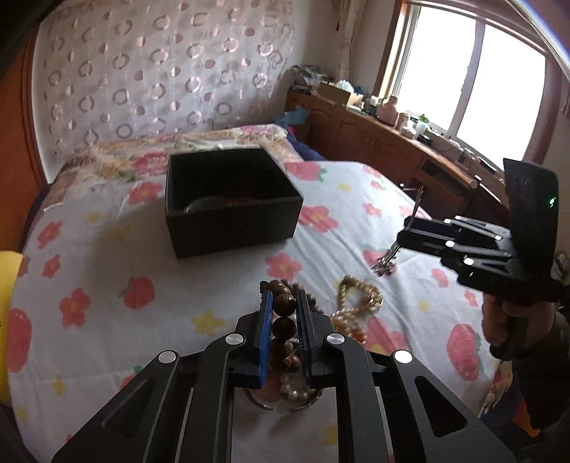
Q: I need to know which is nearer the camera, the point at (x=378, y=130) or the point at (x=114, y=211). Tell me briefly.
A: That would be the point at (x=114, y=211).
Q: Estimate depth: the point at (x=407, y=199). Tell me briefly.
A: 390 mm or so.
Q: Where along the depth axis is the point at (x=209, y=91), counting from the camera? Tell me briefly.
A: Its depth is about 1491 mm.
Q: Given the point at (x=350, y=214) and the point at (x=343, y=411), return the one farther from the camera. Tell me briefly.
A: That would be the point at (x=350, y=214).
